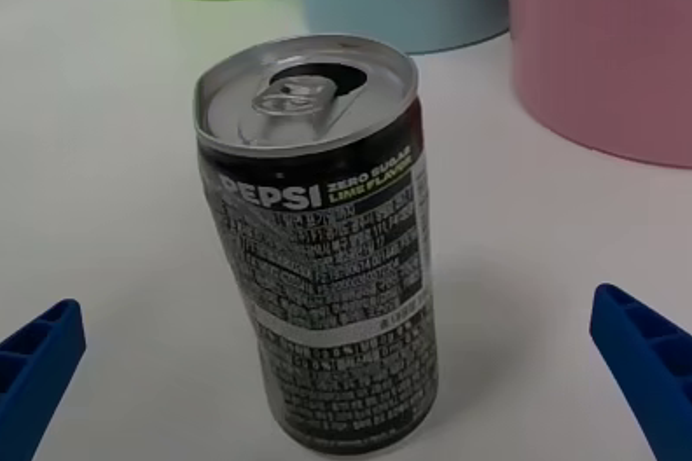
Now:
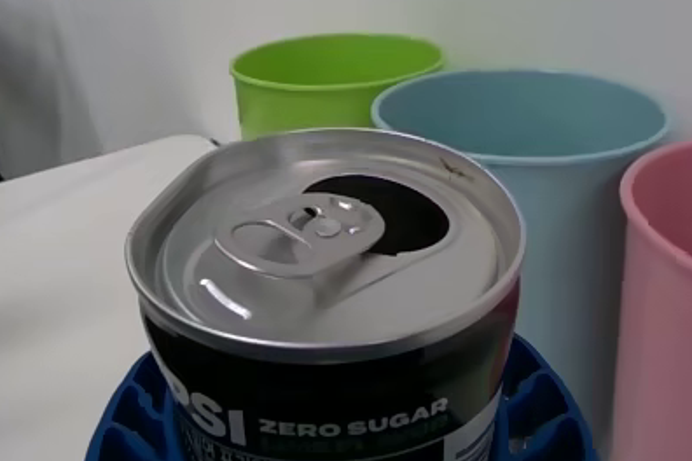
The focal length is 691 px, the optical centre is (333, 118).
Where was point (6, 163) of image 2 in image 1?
out of view
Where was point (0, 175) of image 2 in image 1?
out of view
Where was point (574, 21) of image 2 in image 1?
out of view
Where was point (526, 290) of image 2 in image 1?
out of view
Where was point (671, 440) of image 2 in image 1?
out of view
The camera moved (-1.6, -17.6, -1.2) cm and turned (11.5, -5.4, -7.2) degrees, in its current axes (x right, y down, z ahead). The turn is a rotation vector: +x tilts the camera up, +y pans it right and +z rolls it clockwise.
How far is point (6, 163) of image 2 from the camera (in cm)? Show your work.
Match in image 1: out of view, so can't triangulate
Estimated depth ≈ 289.9 cm
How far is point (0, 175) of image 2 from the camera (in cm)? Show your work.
Match in image 1: out of view, so can't triangulate
Estimated depth ≈ 311.3 cm
